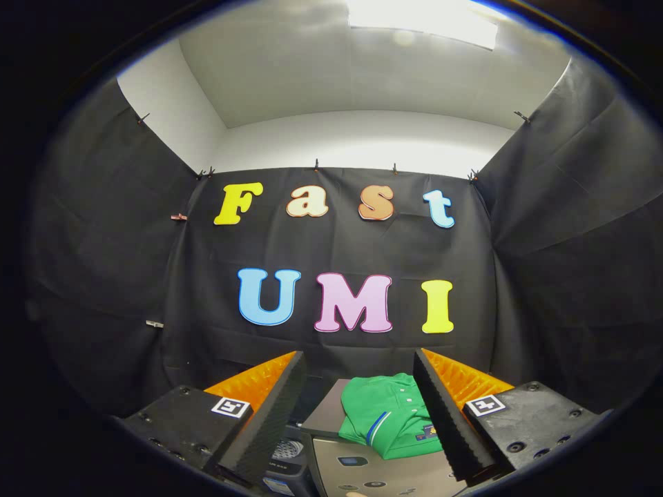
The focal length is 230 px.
Is the separation between the point at (339,123) and the camera under 1000 mm?
[a] Yes
[b] No
[b]

please estimate depth for the point at (454,218)
[a] 1162 mm
[b] 167 mm
[c] 609 mm
[d] 319 mm
[a]

Let me know the depth of the point at (343,239).
[a] 173 mm
[b] 1164 mm
[c] 616 mm
[d] 327 mm
[b]

Which object lies further away from the lens, the point at (250,326) or the point at (352,241)?
[a] the point at (352,241)
[b] the point at (250,326)
[a]

